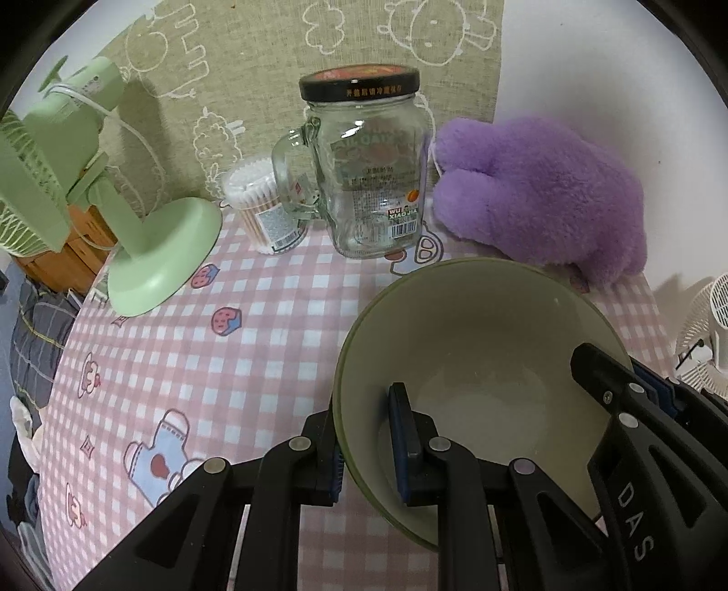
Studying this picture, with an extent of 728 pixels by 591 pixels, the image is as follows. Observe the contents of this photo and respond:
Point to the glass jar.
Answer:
[369, 173]

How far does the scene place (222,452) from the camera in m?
0.151

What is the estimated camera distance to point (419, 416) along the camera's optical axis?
9.2cm

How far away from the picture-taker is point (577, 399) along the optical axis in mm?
108

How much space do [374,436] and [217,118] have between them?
317 millimetres

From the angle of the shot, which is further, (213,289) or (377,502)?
(213,289)

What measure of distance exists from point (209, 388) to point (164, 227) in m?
0.211

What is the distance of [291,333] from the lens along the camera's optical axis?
0.632ft

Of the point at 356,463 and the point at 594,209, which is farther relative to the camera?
the point at 594,209

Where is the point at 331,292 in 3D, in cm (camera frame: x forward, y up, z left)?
(20.7, 1.8, 2.6)

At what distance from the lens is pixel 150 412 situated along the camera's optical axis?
0.164 meters

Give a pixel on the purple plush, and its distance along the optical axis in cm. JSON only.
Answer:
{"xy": [542, 196], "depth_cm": 16.2}

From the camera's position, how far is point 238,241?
249 mm

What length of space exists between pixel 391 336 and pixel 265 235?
0.152 meters

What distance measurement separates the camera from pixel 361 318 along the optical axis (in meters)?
0.111

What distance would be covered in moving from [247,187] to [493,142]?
0.639 feet

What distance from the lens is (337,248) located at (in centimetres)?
22.5

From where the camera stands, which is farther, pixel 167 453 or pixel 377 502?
pixel 167 453

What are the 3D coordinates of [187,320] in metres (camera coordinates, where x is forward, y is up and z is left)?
(0.205, -0.002, 0.155)

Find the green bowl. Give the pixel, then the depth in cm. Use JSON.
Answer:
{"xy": [478, 328], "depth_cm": 13.8}
